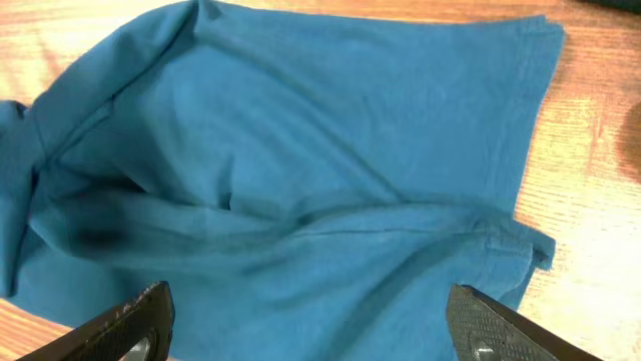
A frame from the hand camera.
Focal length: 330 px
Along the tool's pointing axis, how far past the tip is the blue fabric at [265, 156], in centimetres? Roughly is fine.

19 cm

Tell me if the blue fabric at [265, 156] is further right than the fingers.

No

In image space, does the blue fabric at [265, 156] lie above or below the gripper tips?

Above

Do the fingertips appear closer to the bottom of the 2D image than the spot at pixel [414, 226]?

Yes

